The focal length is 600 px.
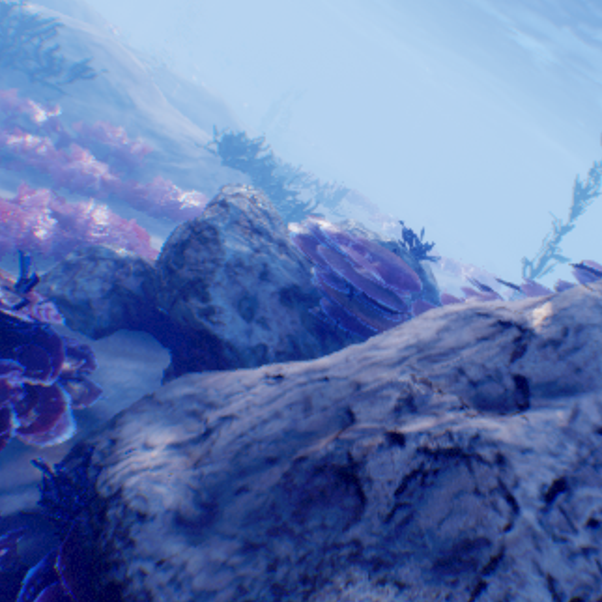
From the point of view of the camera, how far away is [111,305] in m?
6.28

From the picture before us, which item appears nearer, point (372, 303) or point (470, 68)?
point (372, 303)

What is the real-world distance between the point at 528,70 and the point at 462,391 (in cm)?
3436

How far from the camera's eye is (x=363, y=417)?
3.82 metres

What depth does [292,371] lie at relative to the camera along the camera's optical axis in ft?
14.3

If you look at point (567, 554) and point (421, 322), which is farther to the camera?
point (421, 322)

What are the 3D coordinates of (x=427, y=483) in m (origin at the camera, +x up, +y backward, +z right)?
(-0.97, -3.29, 0.71)

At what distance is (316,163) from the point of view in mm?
49142

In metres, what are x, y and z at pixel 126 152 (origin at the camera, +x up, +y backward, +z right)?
(3.01, -12.38, -3.32)

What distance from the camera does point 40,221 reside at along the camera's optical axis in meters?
7.96

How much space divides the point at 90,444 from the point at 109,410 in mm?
716

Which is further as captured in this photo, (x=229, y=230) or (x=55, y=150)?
(x=55, y=150)

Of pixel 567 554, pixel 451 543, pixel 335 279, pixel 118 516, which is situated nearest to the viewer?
pixel 567 554

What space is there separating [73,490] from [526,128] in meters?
58.0

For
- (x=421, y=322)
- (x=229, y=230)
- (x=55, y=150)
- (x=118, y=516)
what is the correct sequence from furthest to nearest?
(x=55, y=150) > (x=229, y=230) > (x=421, y=322) > (x=118, y=516)

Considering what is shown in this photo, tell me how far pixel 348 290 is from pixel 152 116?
1024cm

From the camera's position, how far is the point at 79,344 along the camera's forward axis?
5.66m

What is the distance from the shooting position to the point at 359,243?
20.1 ft

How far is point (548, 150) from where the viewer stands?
193 feet

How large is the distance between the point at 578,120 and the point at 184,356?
1506 inches

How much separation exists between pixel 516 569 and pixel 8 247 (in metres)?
6.93

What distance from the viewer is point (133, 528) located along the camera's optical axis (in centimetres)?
385

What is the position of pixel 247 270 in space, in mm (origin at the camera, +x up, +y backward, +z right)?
(307, -5586, -430)
